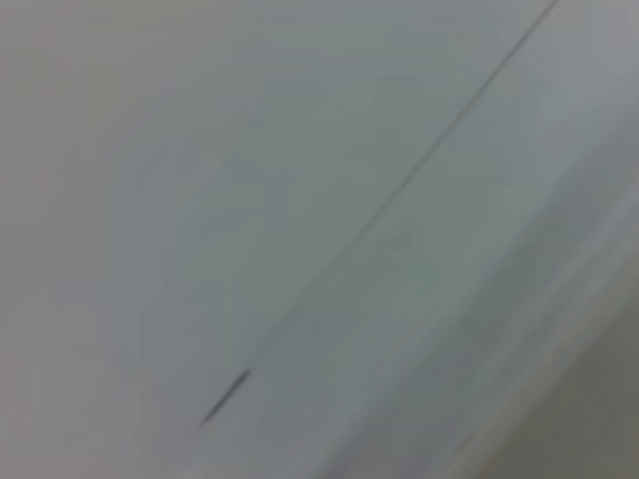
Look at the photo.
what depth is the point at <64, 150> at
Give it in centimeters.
~33.9 cm
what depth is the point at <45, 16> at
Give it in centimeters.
~29.7 cm
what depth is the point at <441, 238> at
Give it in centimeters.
~65.9 cm
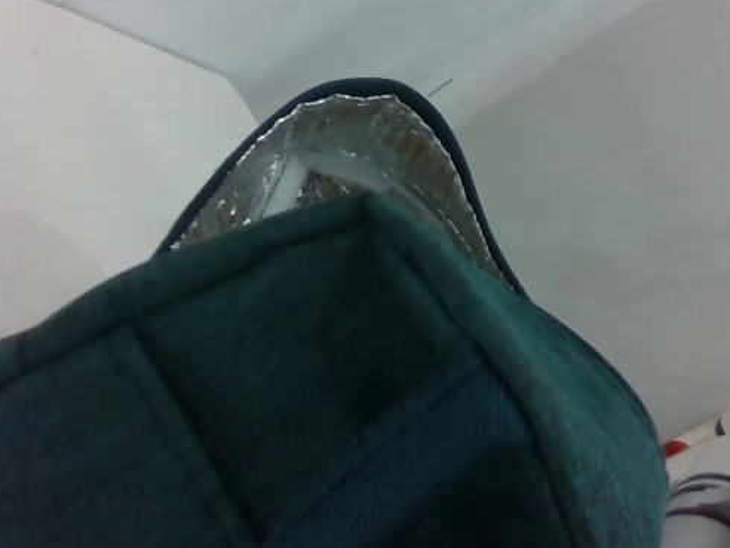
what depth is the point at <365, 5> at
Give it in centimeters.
~81.8 cm
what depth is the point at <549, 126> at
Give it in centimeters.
~151.6 cm
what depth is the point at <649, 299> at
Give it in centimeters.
~154.6 cm
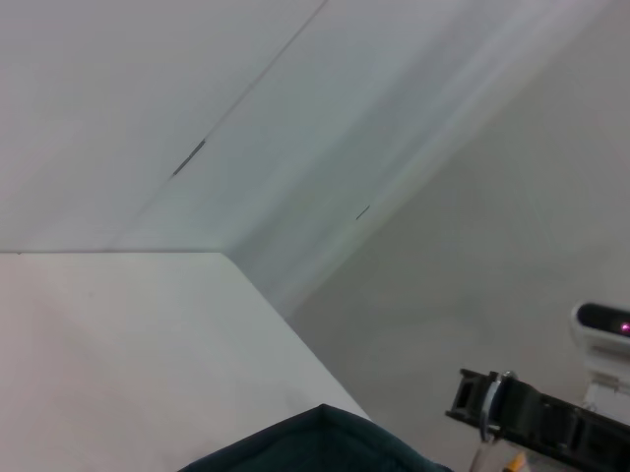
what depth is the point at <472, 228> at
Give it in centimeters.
~150.1 cm
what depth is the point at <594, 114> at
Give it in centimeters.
~144.4 cm
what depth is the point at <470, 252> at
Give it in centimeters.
~150.5 cm
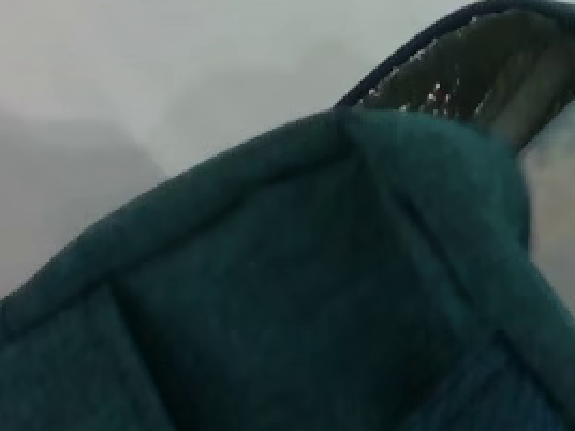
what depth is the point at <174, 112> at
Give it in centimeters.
~40.2 cm
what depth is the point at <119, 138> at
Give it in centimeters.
~38.4 cm
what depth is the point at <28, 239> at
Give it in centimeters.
~35.0 cm
